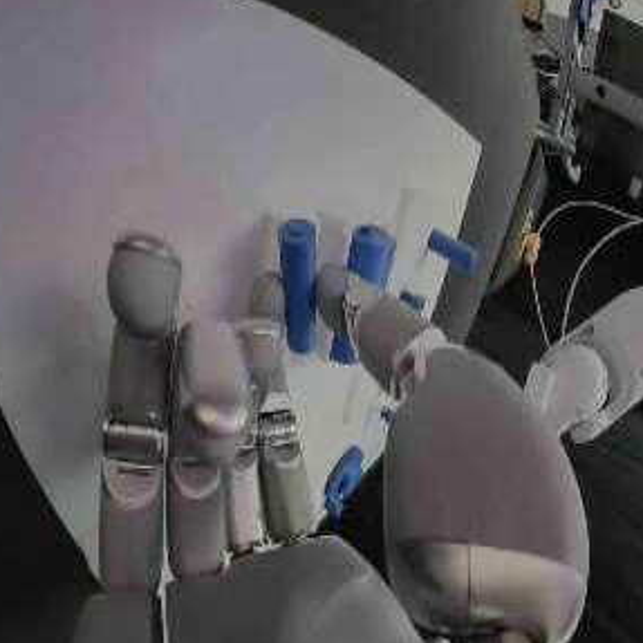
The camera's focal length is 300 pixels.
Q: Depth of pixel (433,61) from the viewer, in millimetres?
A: 179 millimetres
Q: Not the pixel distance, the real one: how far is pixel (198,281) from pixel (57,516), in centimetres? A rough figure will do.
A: 11 centimetres
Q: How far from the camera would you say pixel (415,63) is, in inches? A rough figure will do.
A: 7 inches
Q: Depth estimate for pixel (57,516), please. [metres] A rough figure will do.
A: 0.09 metres
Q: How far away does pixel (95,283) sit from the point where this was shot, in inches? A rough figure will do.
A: 3 inches
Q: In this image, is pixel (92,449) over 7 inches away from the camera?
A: nope
